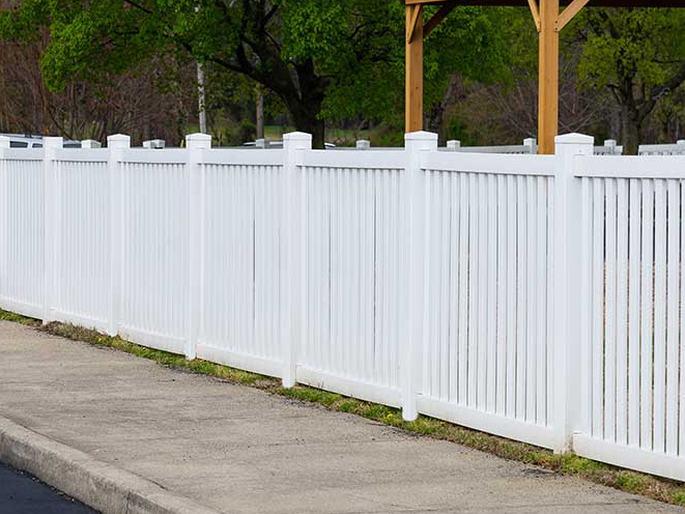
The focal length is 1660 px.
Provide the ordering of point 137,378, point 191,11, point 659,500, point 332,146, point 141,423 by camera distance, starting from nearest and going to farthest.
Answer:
point 659,500 < point 141,423 < point 137,378 < point 191,11 < point 332,146

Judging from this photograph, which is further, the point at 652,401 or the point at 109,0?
the point at 109,0

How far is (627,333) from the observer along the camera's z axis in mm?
7677

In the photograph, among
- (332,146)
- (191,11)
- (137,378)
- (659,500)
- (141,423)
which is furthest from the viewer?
(332,146)

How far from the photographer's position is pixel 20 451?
8.75m

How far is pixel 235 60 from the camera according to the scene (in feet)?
122

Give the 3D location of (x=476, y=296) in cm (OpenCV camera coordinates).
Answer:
(71, 21, 877)

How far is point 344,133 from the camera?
75260mm

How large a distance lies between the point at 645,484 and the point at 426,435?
1.75 metres

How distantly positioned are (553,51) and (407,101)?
170 inches

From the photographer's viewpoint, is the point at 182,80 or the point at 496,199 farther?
the point at 182,80

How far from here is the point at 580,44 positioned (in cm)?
5045

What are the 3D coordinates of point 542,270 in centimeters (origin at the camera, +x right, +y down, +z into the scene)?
(99, 7, 824)

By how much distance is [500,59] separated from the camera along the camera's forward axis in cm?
3441

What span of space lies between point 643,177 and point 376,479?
6.12ft

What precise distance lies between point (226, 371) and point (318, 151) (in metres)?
1.83

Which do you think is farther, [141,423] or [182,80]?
[182,80]

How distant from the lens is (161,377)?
1124 cm

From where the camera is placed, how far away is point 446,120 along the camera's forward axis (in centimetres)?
6339

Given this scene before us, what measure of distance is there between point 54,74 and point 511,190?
2647 centimetres

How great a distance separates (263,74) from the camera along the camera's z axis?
34.6 m

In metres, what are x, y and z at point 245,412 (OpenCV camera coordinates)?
(-0.57, 0.92, 9.78)

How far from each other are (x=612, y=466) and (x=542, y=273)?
1014 mm
